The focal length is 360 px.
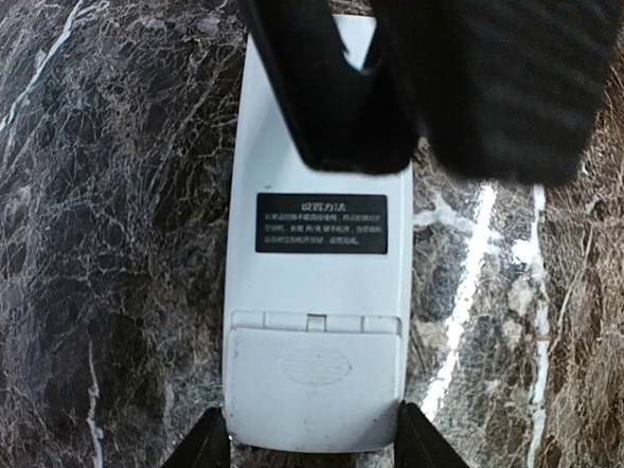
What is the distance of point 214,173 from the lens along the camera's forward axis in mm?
123

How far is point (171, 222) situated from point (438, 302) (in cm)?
9.5

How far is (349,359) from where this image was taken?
0.10 meters

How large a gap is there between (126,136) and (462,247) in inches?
5.19

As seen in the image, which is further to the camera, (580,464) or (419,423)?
(580,464)

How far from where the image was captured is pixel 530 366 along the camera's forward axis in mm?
111

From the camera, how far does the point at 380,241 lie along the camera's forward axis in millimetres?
100

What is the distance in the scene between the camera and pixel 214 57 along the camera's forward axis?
13.1 centimetres

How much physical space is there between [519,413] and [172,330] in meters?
0.13

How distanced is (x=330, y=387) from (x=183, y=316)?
0.06 m

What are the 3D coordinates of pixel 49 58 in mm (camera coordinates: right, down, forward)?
(-132, -89, 135)

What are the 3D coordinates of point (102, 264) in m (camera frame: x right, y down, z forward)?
(-0.078, 0.011, 0.119)

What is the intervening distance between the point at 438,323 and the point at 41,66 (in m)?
0.21

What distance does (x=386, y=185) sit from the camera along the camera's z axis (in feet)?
0.34

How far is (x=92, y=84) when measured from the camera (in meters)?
0.13

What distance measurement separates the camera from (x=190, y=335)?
11.5 centimetres

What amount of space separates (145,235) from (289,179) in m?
0.06

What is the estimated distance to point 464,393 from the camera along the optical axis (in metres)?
0.11

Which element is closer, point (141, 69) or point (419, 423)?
point (419, 423)

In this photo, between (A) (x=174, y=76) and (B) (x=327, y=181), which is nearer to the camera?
(B) (x=327, y=181)

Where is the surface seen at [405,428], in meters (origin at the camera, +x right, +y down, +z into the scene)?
(0.024, 0.050, 0.082)
